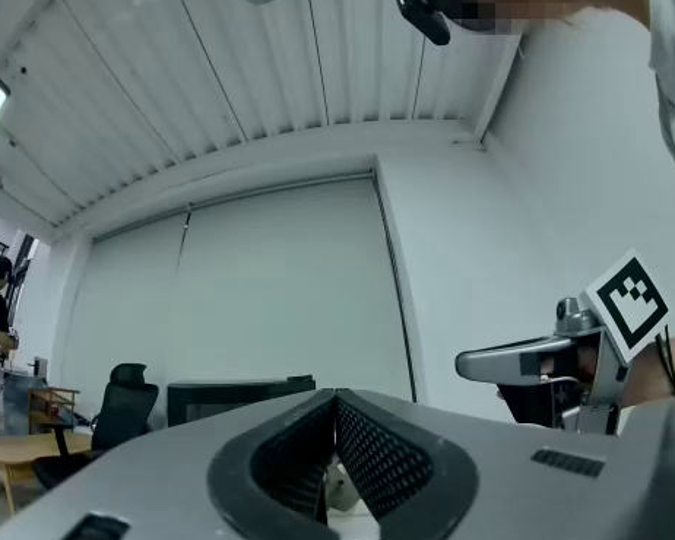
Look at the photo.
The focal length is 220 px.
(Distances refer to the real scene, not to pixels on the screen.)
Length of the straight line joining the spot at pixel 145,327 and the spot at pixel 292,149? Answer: 192 centimetres
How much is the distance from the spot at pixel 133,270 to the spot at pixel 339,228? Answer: 200 centimetres
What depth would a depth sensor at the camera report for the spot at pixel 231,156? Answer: 171 centimetres
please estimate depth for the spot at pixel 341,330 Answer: 134 centimetres
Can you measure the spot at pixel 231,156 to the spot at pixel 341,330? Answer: 171 centimetres
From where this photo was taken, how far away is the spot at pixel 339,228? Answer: 162 centimetres
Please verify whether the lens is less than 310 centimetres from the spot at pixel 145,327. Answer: Yes
